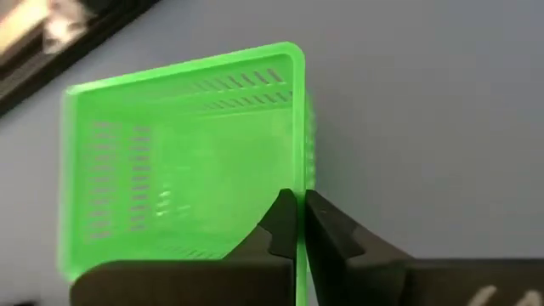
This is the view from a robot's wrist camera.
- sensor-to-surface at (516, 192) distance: 13 cm
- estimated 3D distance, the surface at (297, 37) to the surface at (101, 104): 14 cm
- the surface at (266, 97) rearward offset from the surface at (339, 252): 10 cm
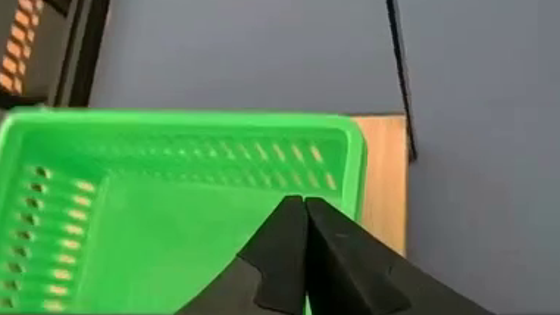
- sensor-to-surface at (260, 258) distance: 8 cm
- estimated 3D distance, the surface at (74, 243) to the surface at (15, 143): 5 cm
